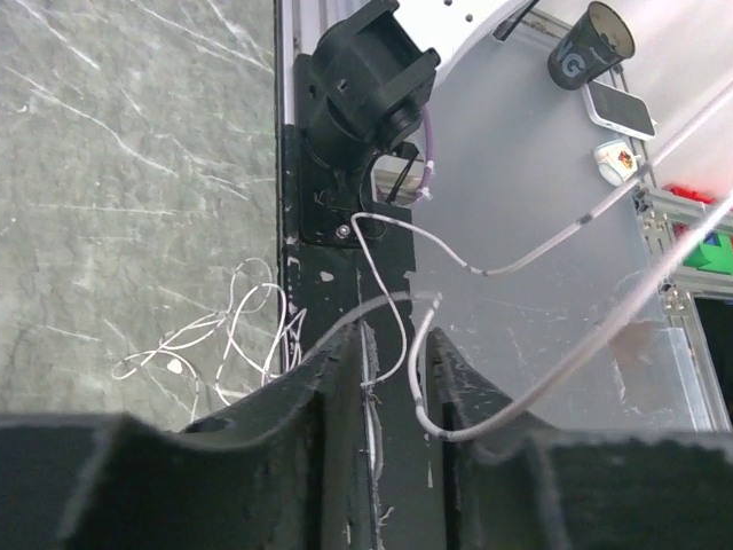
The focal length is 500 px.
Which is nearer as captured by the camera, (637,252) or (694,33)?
(637,252)

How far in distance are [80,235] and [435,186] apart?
0.32 meters

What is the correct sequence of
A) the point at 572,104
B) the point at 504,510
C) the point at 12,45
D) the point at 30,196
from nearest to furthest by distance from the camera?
the point at 504,510 < the point at 30,196 < the point at 12,45 < the point at 572,104

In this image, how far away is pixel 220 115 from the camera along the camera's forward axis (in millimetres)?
438

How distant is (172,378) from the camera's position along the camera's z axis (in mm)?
352

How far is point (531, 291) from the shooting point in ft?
1.71

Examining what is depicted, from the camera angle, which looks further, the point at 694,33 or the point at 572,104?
the point at 694,33

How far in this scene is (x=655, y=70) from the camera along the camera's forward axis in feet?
3.77

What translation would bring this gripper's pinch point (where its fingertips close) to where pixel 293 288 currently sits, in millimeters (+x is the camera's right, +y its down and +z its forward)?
(-66, -8, 262)

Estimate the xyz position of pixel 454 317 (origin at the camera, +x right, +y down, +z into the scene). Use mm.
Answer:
(84, 41, 466)

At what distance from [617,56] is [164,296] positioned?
60.6 cm

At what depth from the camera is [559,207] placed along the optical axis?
0.59 m

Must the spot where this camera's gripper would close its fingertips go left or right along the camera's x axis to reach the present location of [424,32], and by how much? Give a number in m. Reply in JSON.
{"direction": "right", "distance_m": 0.033}

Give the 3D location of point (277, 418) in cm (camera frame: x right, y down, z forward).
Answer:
(-1.4, 2.3, 8.1)

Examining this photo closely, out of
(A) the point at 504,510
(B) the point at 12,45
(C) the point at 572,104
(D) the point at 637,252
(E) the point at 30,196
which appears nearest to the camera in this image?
(A) the point at 504,510

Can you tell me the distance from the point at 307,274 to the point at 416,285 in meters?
0.10

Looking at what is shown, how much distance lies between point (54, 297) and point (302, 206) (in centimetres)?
18.9

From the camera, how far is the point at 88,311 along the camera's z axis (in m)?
0.34

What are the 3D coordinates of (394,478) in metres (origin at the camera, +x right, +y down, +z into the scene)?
(0.023, 0.160, 0.386)

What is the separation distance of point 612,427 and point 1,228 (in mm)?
561

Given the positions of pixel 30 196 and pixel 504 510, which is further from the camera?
pixel 30 196

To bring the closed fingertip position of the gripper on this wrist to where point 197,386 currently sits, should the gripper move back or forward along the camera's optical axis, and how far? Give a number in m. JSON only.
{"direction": "forward", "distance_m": 0.207}

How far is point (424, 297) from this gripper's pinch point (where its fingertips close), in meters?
0.31

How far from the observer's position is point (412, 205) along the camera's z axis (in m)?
0.49

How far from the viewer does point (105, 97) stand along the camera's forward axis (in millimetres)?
401

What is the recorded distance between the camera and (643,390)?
1.797ft

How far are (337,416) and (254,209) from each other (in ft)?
1.16
